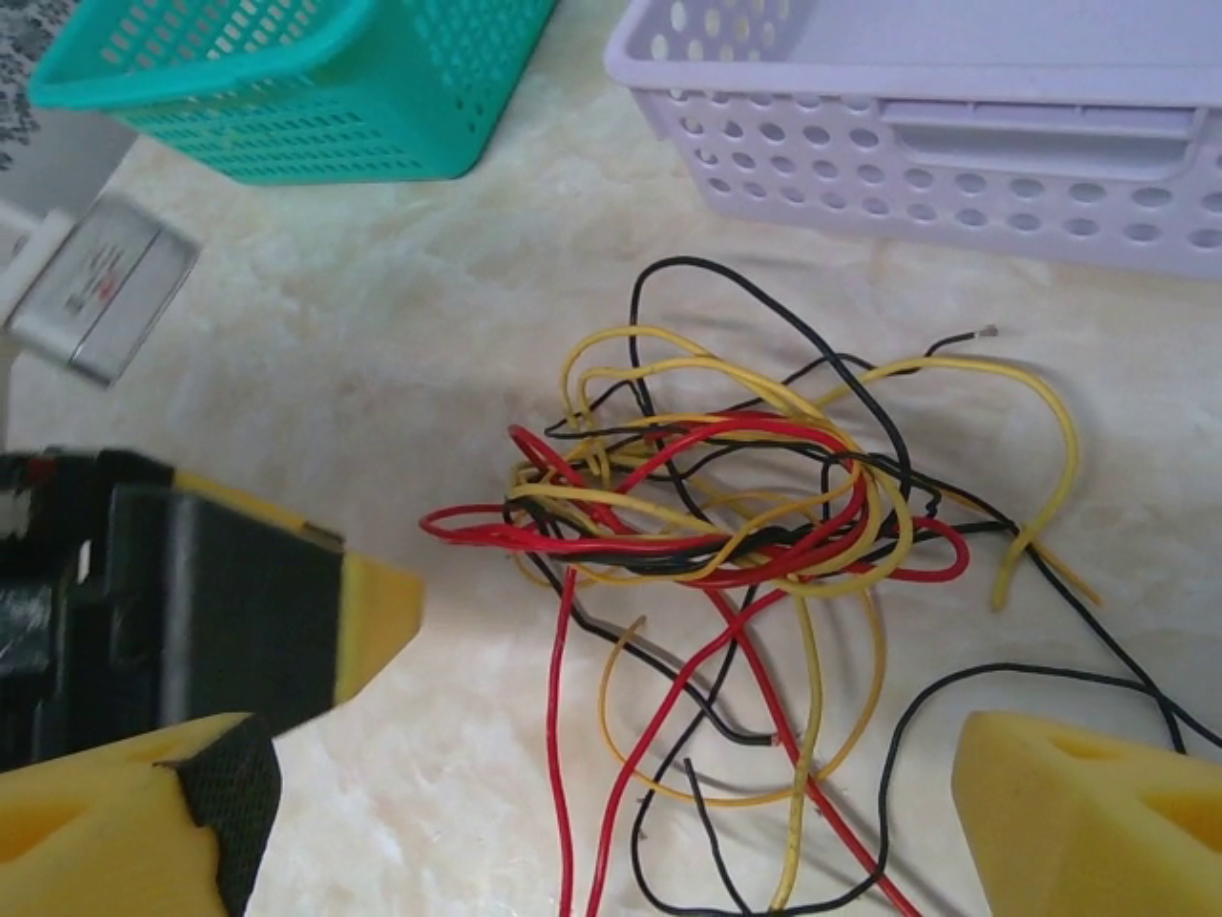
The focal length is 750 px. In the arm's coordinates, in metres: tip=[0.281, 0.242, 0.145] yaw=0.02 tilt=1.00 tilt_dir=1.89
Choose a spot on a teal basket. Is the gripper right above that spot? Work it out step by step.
Teal basket: at (273, 90)
Where the gripper would land: (819, 808)
Error right in the picture ≈ -0.172 m
Error up in the picture ≈ 0.279 m
Picture right, in the arm's axes = (cos(yaw), sin(yaw)) = (cos(0.02), sin(0.02)) = (1.000, 0.020)
Picture up, in the arm's axes = (-sin(yaw), cos(yaw)) = (-0.020, 1.000)
Move = error right × picture right + error up × picture up = -0.172 × (1.000, 0.020) + 0.279 × (-0.020, 1.000) = (-0.178, 0.276) m
New position = tip + move = (0.281, 0.242) + (-0.178, 0.276) = (0.103, 0.518) m
Distance to move = √((-0.178)² + 0.276²) = 0.328 m
Lined up (within 0.02 m)? 0.328 ≥ 0.02, so no
